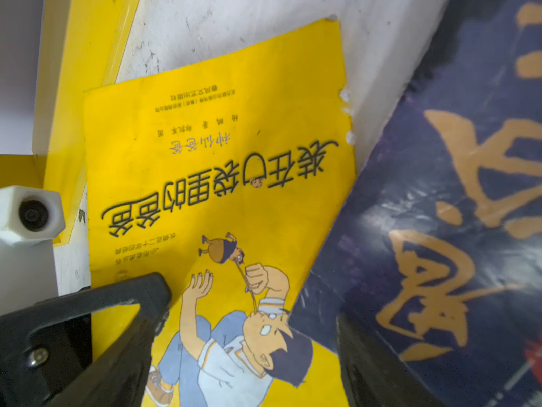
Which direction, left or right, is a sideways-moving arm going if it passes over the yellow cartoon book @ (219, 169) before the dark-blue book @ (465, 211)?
Right
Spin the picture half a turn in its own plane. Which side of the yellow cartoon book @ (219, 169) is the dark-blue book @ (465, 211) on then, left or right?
Left
